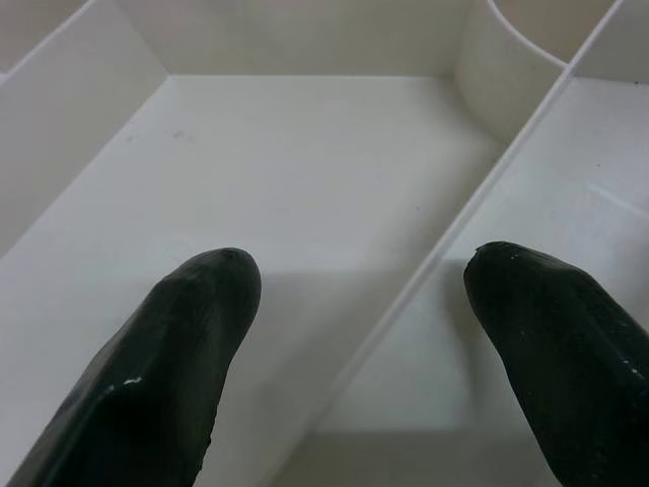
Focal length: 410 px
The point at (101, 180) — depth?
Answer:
179 mm
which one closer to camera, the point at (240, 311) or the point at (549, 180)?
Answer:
The point at (240, 311)
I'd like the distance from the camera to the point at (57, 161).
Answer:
173 mm
